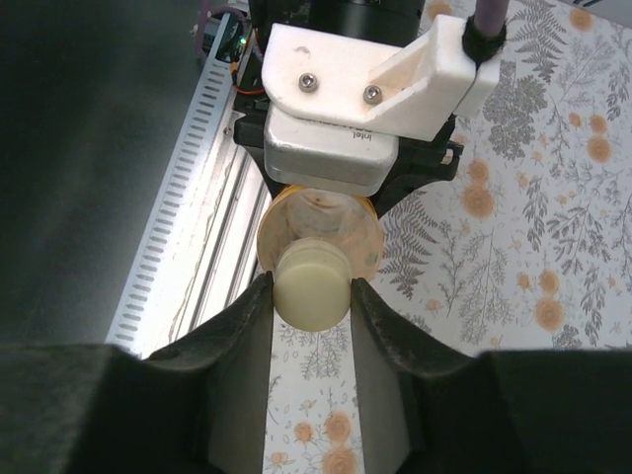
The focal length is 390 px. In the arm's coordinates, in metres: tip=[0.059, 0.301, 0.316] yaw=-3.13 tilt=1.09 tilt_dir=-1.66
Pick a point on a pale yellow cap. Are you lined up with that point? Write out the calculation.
Pale yellow cap: at (312, 276)
Spot straight below the gripper: (313, 285)
Offset right in the image ≈ -0.002 m
Offset up in the image ≈ 0.003 m
Image right, in the arm's axes = (cos(yaw), sin(yaw)) = (cos(-3.13), sin(-3.13)) = (-1.000, -0.012)
Image up, in the arm's axes = (-sin(yaw), cos(yaw)) = (0.012, -1.000)
Move = offset right × image right + offset up × image up = -0.002 × (-1.000, -0.012) + 0.003 × (0.012, -1.000) = (0.002, -0.003) m
Goal = tip + move = (0.059, 0.301) + (0.002, -0.003) = (0.061, 0.298) m
Length of the move = √(0.002² + (-0.003)²) = 0.004 m
Lined up (within 0.02 m)? 0.004 < 0.02, so yes
